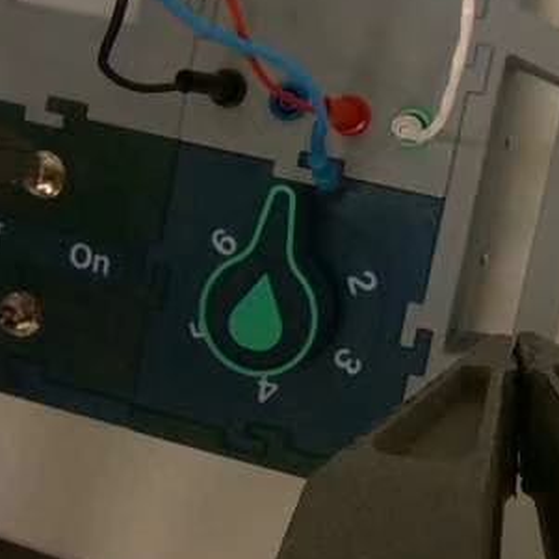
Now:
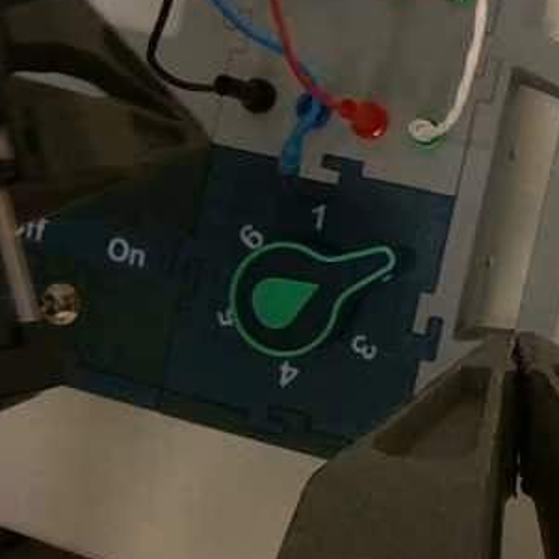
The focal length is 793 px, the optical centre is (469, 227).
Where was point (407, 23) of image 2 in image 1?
[389, 5]
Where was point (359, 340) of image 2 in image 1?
[342, 354]
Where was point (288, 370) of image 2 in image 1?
[267, 385]
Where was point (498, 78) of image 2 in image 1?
[491, 67]
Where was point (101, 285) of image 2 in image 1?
[62, 293]
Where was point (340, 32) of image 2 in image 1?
[316, 16]
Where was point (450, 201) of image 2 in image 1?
[439, 203]
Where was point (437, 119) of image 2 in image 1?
[424, 116]
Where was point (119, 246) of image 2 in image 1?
[82, 251]
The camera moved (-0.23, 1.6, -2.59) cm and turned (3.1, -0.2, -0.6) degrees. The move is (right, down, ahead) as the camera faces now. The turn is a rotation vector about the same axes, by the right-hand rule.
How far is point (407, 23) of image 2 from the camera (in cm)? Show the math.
Same point in image 1: (389, 5)
Lens distortion: small
Without the rotation = (389, 5) rotated by (-3.1, 0.2, 0.6) degrees = (395, 50)
Parallax in y = 50 - 23 = 27 px
Pixels from centre = 50 - 227 = -177 px
Depth = (focal length * move down - pixels from centre * move ahead) / parallax = (793 * 1.6 - (-177) * (-2.59)) / 27 = (1268.8 - 458.43) / 27 = 810.37 / 27 = 30.0 cm
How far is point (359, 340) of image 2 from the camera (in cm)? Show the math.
Same point in image 1: (342, 354)
Lens distortion: small
Without the rotation = (342, 354) rotated by (-3.1, 0.2, 0.6) degrees = (342, 397)
Parallax in y = 397 - 340 = 57 px
Pixels from centre = 397 - 227 = 170 px
Depth = (focal length * move down - pixels from centre * move ahead) / parallax = (793 * 1.6 - 170 * (-2.59)) / 57 = (1268.8 - (-440.3)) / 57 = 1709.1 / 57 = 30.0 cm
